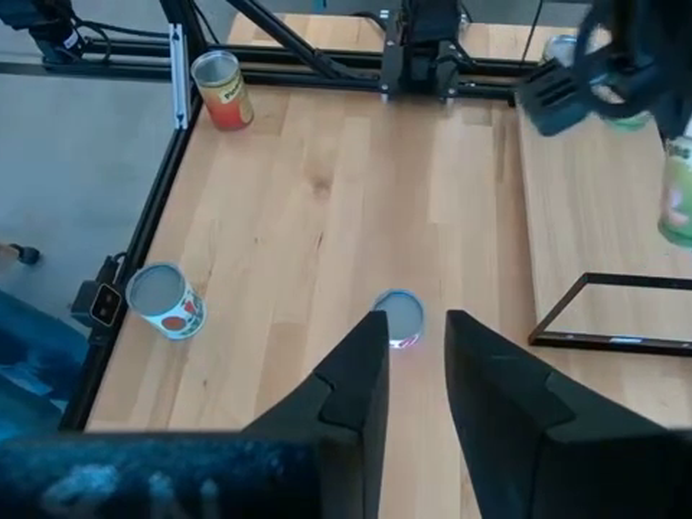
What's the depth of the spot at pixel 574,251 in this frame? Give it in millimeters. Answer in a sentence. The depth is 562 mm.
The spot at pixel 606,339: less than 1000 mm from camera? Return a boolean. True
Depth check: which is nearer the camera, the spot at pixel 165,418 or the spot at pixel 470,240? Answer in a sentence. The spot at pixel 165,418 is closer.
How far does the camera sit from the spot at pixel 622,361? Give it in millimeters. Answer in a sentence. It's 536 mm away.
How far is the spot at pixel 162,170 from me, looking through this camera? Give it in millimeters. Tell me briefly. Maybe 719 mm.
Where along the depth axis is the spot at pixel 614,248, counting from the camera? Give it in millimeters. Tell me briefly. 560 mm, roughly.
If you stretched a string from the spot at pixel 165,418 straight to the spot at pixel 574,251, how long would it be? Give it in millimeters. Tell me briefly. Estimated: 528 mm.
